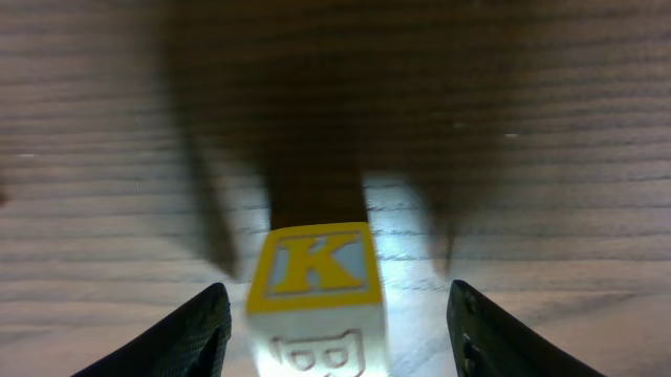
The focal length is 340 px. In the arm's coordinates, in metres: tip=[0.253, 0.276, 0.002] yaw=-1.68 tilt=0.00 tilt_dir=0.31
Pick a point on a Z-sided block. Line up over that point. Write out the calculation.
Z-sided block: at (316, 309)
Where the gripper would land: (332, 280)
Offset right in the picture ≈ -0.003 m
Offset up in the picture ≈ 0.019 m (measured parallel to the ground, though from here the point appears below the landing spot)
Picture right, in the arm's axes = (cos(yaw), sin(yaw)) = (cos(-1.68), sin(-1.68)) = (-0.109, -0.994)
Picture up, in the arm's axes = (-sin(yaw), cos(yaw)) = (0.994, -0.109)
Move = offset right × picture right + offset up × picture up = -0.003 × (-0.109, -0.994) + 0.019 × (0.994, -0.109) = (0.019, 0.001) m
Target = tip + move = (0.253, 0.276) + (0.019, 0.001) = (0.272, 0.277) m
Length of the move = √(0.019² + 0.001²) = 0.019 m
Lined up before the move (within 0.02 m)? 0.019 < 0.02, so yes
